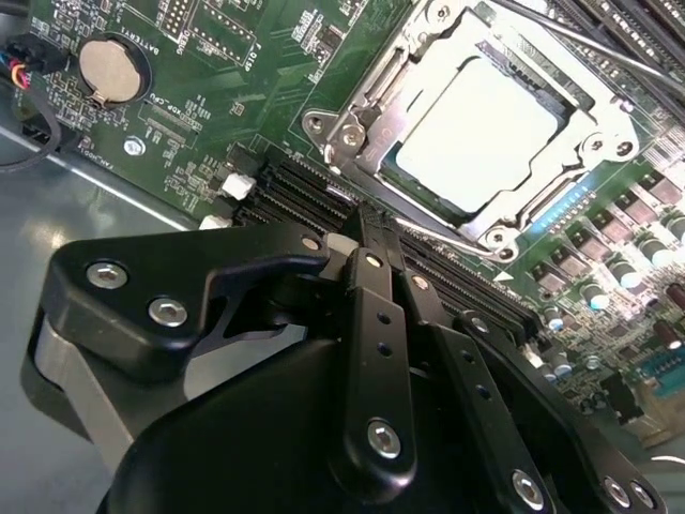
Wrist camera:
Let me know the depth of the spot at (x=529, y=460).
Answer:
Approximately 7.1 centimeters
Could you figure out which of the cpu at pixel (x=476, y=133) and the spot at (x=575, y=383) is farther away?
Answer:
The spot at (x=575, y=383)
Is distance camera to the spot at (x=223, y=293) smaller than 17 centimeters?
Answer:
Yes
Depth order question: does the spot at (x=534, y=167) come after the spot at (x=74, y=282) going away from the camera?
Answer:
Yes
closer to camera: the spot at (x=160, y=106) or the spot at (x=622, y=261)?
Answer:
The spot at (x=160, y=106)
